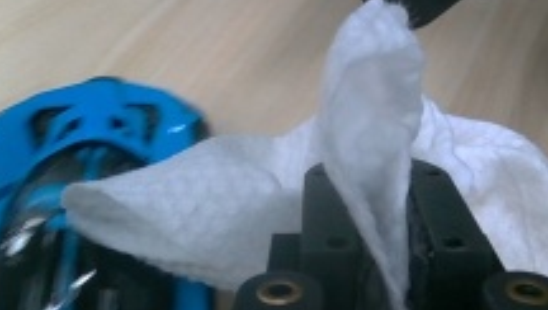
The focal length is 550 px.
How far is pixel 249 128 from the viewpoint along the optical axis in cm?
20.0

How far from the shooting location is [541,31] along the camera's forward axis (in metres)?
0.240

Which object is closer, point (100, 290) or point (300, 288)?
point (300, 288)

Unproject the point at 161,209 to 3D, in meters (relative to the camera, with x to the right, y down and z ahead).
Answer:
(-0.018, 0.009, 0.091)

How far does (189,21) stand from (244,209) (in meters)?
0.153

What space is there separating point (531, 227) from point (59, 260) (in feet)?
0.345

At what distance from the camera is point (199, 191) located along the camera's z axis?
0.298 feet

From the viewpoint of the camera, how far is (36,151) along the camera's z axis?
164mm

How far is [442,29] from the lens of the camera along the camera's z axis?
236mm

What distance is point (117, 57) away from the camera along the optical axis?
214 mm

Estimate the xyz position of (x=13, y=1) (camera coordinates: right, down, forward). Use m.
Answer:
(-0.101, -0.060, 0.226)

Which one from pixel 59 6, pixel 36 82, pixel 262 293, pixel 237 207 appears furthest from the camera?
pixel 59 6

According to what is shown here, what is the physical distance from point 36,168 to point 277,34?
10.9 centimetres

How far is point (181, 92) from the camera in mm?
207

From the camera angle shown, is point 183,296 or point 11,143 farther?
point 11,143

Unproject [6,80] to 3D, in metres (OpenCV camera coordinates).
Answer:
(-0.095, -0.026, 0.205)

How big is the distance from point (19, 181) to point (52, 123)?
2.3cm

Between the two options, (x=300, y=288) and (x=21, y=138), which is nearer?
(x=300, y=288)

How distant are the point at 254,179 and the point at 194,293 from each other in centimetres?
6.2

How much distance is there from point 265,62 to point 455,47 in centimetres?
8.2

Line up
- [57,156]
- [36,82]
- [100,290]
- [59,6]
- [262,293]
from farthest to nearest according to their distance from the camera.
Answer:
[59,6] > [36,82] > [57,156] > [100,290] > [262,293]

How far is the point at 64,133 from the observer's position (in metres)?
0.168

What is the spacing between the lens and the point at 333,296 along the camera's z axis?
0.242 ft
